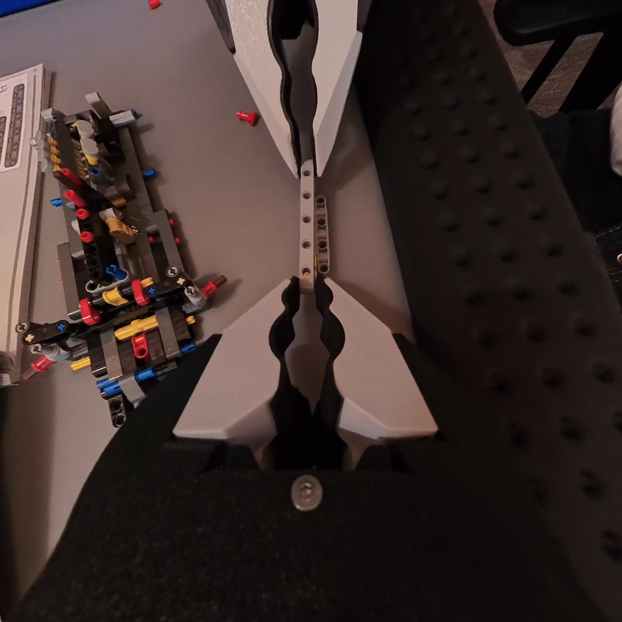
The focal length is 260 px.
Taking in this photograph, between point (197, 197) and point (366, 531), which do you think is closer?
point (366, 531)

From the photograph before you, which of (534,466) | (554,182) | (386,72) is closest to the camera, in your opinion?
(534,466)

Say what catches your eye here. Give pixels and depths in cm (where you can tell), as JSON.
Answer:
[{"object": "shorter grey beam", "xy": [322, 235], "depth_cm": 16.3}, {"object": "long light grey beam", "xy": [305, 218], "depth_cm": 15.2}, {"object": "loose red pin", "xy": [247, 117], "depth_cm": 19.5}, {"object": "part-built chassis", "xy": [118, 252]}]

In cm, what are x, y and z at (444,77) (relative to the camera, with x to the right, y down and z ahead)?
(8.9, -15.5, 17.4)

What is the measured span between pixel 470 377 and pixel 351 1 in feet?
0.59

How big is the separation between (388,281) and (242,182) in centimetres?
12.5

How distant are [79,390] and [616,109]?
447 mm

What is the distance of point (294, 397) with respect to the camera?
5.74 inches

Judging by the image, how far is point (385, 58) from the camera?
0.600 ft

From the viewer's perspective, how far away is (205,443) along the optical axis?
0.06m

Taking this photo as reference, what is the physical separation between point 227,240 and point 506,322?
0.17 meters

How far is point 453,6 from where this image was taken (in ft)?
0.63

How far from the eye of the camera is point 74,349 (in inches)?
5.87

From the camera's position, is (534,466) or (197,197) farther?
(197,197)

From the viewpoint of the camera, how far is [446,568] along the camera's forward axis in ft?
0.13

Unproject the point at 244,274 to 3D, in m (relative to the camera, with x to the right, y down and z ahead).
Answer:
(-0.043, -0.024, 0.168)

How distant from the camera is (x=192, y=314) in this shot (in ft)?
0.54

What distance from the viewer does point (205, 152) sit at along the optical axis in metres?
0.20
